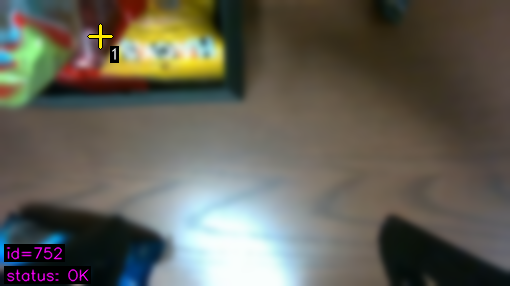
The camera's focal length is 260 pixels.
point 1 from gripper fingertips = 23.8 cm
